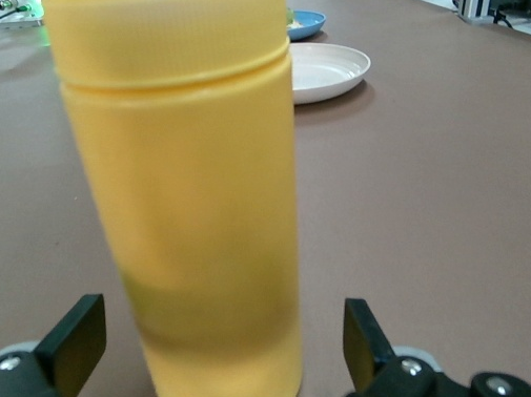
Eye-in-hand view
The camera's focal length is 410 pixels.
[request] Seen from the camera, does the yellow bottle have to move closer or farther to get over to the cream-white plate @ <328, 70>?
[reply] farther
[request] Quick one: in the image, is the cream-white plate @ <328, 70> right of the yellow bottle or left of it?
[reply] right
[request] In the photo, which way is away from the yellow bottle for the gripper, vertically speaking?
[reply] down
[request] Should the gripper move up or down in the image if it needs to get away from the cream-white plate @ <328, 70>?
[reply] down
